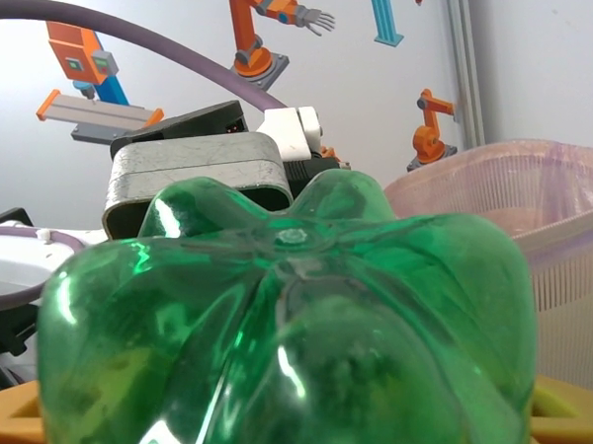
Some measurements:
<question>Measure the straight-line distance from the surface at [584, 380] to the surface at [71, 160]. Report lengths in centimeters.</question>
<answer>79.9 centimeters</answer>
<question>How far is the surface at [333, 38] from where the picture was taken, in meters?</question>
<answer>0.707 meters</answer>
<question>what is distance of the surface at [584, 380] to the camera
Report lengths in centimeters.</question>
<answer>47.3 centimeters</answer>
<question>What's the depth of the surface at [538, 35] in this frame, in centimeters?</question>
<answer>67.8 centimeters</answer>
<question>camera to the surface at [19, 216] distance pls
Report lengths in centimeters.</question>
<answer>36.6 centimeters</answer>
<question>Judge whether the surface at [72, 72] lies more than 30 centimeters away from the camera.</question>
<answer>yes</answer>
